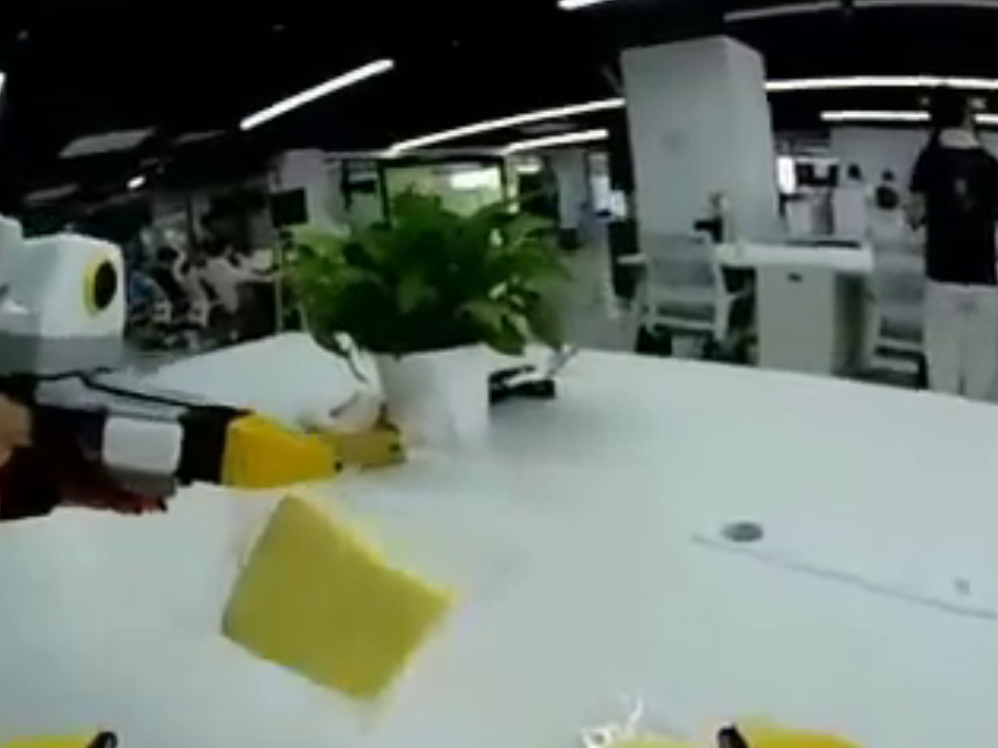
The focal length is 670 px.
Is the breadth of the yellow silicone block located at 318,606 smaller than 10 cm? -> Yes
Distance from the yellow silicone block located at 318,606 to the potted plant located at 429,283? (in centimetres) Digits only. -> 56.9
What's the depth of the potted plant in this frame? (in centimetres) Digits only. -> 77.7
